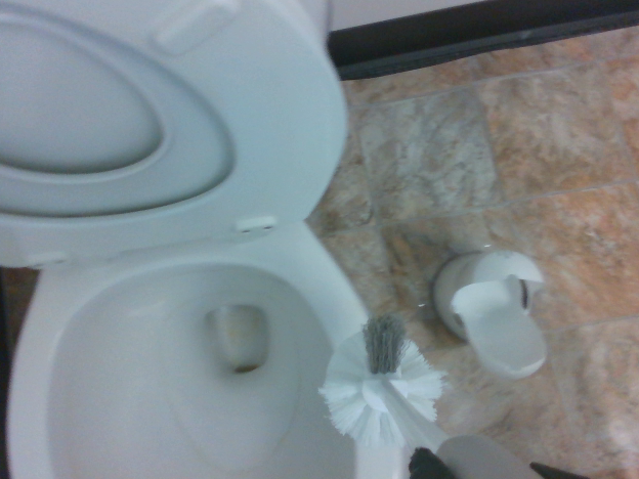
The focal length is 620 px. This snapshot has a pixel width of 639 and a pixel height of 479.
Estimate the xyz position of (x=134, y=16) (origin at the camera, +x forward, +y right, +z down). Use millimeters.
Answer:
(285, -84, -102)

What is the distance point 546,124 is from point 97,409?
2.489 ft

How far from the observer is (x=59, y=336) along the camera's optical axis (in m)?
0.589

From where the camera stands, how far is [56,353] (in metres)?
0.588

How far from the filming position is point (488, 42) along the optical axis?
999mm

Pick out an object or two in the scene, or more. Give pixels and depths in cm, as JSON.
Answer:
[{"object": "small white brush holder", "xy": [496, 310], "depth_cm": 82.8}]

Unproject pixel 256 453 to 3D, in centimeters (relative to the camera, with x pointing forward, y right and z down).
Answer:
(71.9, -7.2, 24.6)

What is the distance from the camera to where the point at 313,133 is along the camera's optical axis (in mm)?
399

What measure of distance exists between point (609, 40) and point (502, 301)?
0.487 m

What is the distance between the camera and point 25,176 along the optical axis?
1.419ft

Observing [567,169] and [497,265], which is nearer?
[497,265]

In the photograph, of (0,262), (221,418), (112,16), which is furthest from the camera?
(221,418)

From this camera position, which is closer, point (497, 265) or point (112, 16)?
point (112, 16)

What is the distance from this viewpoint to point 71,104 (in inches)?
14.88

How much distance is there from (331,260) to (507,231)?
1.504 ft

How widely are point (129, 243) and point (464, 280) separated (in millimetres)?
437

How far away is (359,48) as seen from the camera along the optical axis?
96.8cm

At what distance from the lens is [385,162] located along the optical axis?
38.73 inches
